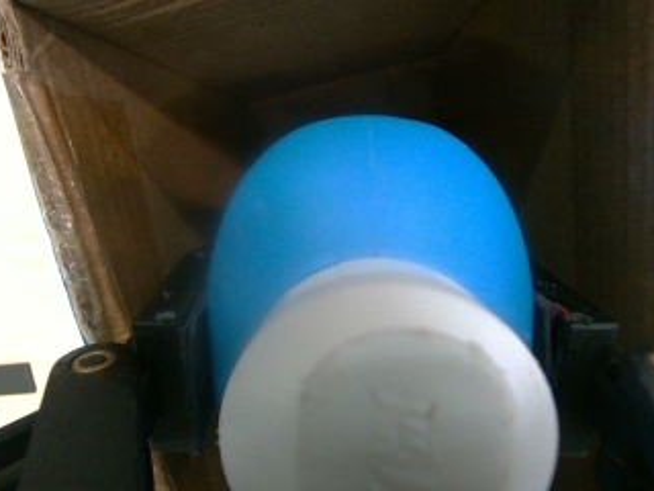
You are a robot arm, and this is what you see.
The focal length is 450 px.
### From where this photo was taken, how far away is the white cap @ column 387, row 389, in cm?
5.1 cm

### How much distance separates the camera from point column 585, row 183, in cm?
9.2 cm

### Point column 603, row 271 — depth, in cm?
7.6 cm

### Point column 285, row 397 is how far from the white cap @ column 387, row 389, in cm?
1.2 cm

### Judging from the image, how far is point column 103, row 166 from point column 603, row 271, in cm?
9.1 cm

